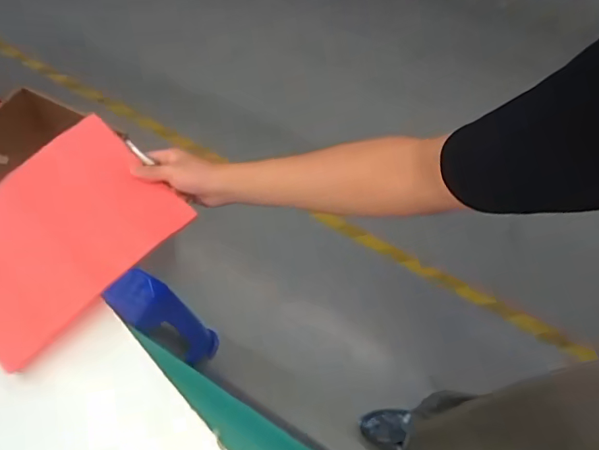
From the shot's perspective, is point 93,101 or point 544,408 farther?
point 93,101

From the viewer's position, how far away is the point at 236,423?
1.608ft

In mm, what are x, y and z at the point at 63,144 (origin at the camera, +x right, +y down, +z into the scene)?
(-324, -110, 600)

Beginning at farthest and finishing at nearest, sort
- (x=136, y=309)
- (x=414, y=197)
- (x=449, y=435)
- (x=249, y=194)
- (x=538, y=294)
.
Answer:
(x=538, y=294)
(x=136, y=309)
(x=449, y=435)
(x=249, y=194)
(x=414, y=197)

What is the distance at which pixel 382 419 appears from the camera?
1.110m

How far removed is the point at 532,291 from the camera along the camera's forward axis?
1366 mm

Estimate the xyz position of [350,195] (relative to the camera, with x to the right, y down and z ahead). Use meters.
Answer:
(0.057, -0.033, 0.512)

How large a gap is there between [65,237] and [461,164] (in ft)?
1.818

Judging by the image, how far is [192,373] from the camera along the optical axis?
522 millimetres

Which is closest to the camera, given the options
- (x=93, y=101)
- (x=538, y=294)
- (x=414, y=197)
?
(x=414, y=197)

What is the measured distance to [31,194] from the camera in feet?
1.813

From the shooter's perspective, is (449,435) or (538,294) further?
(538,294)

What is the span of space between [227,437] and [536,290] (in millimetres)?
1167

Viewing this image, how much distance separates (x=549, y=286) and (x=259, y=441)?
1150 mm

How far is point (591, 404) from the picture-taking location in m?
0.601

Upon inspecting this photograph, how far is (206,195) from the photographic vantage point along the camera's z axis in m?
0.593

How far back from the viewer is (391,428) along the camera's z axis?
1.085 metres

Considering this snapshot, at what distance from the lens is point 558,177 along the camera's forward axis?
2.147 feet

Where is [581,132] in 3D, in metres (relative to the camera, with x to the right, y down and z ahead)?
(0.381, -0.126, 0.640)

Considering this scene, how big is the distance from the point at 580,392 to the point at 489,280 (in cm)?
80.6

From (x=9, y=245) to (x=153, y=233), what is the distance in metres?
0.168

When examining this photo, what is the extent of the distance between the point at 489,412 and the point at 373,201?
358 millimetres
